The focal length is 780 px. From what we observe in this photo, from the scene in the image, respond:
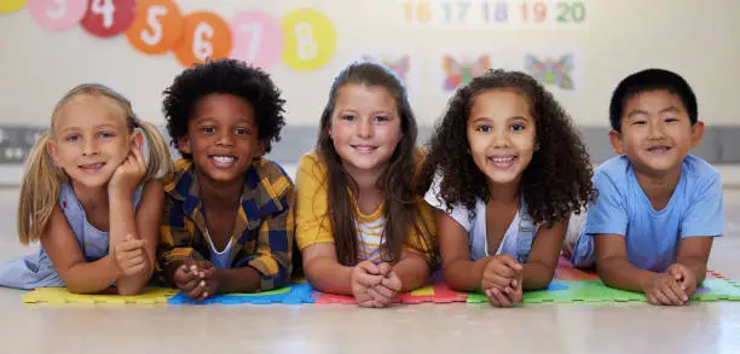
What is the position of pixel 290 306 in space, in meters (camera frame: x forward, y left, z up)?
(1.73, 0.18, -0.29)

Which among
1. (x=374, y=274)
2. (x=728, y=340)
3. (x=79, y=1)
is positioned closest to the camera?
(x=728, y=340)

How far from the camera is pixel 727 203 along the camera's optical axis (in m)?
3.89

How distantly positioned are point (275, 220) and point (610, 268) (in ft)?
2.70

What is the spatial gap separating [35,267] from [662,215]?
62.0 inches

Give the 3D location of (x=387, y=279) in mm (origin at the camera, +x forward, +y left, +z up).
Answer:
(1676, -38, -221)

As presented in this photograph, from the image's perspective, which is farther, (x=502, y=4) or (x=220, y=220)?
(x=502, y=4)

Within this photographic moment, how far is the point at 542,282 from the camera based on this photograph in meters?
1.84

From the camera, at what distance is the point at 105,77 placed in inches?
189

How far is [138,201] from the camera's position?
1.83 metres

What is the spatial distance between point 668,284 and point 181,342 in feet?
3.39

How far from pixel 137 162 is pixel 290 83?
10.00ft

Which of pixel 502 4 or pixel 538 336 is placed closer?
pixel 538 336

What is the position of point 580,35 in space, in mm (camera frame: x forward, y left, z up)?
(4781, -1295, 869)

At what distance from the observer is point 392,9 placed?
4746 millimetres

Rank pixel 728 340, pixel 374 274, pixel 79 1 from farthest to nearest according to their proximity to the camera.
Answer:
pixel 79 1 > pixel 374 274 > pixel 728 340

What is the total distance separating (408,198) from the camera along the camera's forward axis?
76.5 inches

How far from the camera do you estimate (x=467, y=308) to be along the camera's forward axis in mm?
1694

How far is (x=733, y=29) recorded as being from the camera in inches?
190

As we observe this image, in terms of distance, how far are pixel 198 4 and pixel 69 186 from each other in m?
3.11

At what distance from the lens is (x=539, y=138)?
1.86 meters

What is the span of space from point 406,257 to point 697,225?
0.70m

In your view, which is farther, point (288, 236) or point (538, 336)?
point (288, 236)
